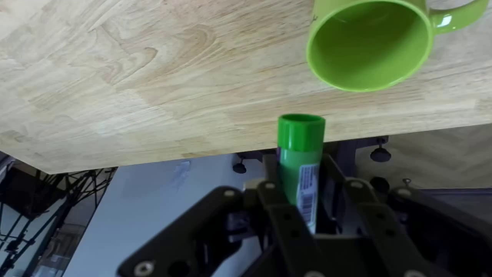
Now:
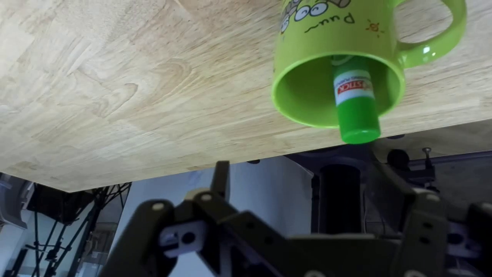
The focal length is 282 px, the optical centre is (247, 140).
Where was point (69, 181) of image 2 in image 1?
[53, 159]
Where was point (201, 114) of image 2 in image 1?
[212, 90]
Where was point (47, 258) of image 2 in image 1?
[6, 249]
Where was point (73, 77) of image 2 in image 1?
[94, 34]
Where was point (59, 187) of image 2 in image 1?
[40, 167]
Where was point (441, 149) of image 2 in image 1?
[419, 181]
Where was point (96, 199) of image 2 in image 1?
[69, 194]
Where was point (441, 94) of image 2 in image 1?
[443, 92]
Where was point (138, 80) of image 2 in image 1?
[159, 45]
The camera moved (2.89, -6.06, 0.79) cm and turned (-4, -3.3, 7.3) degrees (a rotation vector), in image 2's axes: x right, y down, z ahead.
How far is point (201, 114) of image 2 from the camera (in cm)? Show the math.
Same point in image 1: (212, 90)
Lens distortion: small
Corrected for the turn = (212, 90) rotated by (4, 3.3, -7.3) degrees = (221, 74)
Disparity in y = 74 − 114 = -40 px
Pixels from centre = 74 − 140 = -66 px
Depth = (focal length × move down − pixels from centre × move ahead) ÷ disparity = (282 × (-6.06) − (-66) × 0.79) ÷ (-40) = (-1708.92 − (-52.14)) ÷ (-40) = -1656.78 ÷ (-40) = 41.4 cm
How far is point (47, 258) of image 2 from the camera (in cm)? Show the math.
Same point in image 1: (6, 249)
Lens distortion: small
Corrected for the turn = (6, 249) rotated by (4, 3.3, -7.3) degrees = (52, 249)
Disparity in y = 249 − 258 = -9 px, too small to triangulate
Depth ≈ 210.2 cm
